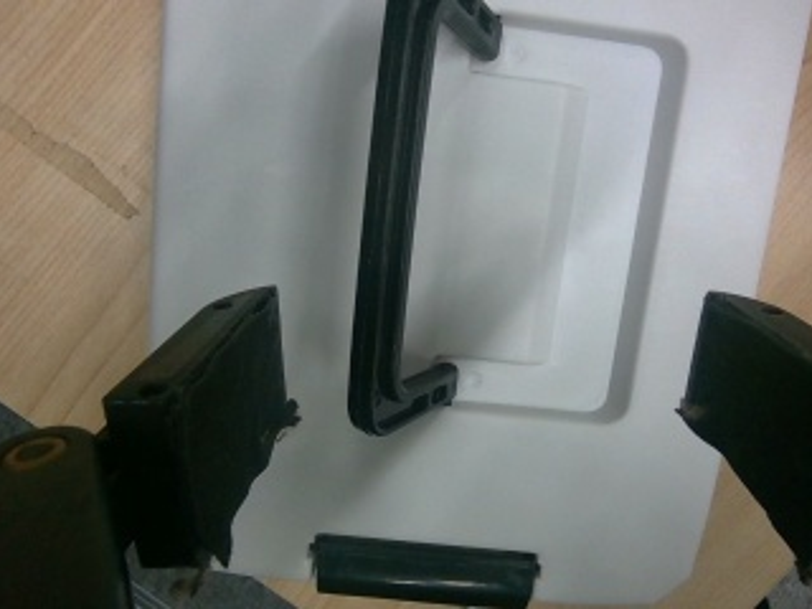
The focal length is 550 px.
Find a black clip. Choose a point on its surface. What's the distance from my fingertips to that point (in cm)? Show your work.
Where the fingertips would meet: pixel (486, 336), depth: about 11.2 cm
Black clip: pixel (425, 567), depth: about 16.9 cm
Forward = object depth - fingertip depth = 16.9 - 11.2 = 5.7 cm
Right of the fingertips: about -1.3 cm
Down from the fingertips: about 7.5 cm
Distance = sqrt(forward^2 + right^2 + down^2) = sqrt(5.7^2 + (-1.3)^2 + 7.5^2) = 9.5 cm
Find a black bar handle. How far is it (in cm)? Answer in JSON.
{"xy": [389, 214], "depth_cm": 11.5}
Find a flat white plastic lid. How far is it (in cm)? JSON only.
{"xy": [282, 153], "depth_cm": 15.6}
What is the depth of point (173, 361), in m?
0.074
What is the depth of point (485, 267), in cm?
16.2
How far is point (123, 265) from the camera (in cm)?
18.2
